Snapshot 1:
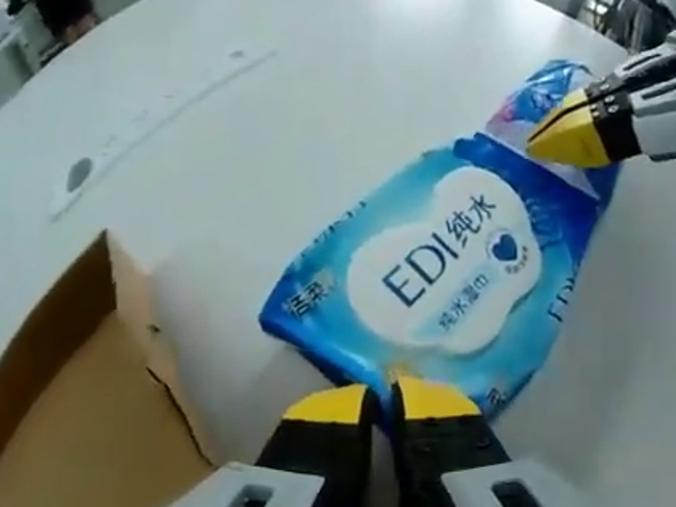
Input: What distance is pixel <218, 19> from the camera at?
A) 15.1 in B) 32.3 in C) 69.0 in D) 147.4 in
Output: A
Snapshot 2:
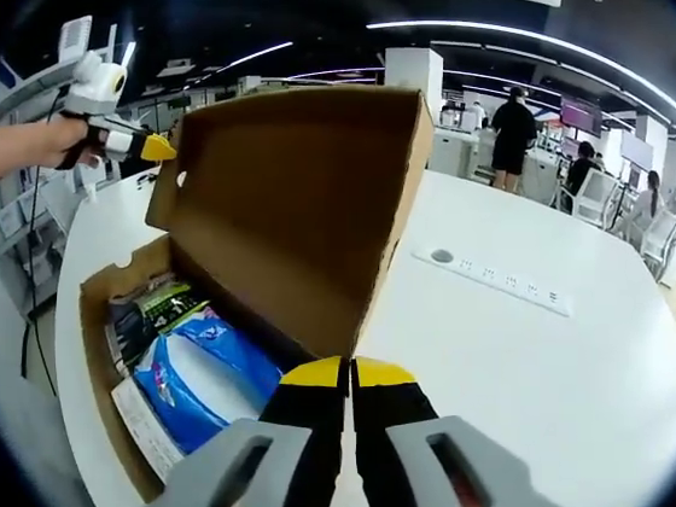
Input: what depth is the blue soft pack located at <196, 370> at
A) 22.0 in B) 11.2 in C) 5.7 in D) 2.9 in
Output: C
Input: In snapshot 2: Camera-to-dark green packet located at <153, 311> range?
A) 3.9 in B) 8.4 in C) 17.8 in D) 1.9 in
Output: B
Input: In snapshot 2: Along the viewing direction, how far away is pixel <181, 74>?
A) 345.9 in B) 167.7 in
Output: B
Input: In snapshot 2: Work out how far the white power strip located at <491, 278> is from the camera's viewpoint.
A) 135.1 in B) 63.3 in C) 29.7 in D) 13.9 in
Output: D
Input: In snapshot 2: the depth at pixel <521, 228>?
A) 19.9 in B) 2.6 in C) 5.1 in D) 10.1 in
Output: A
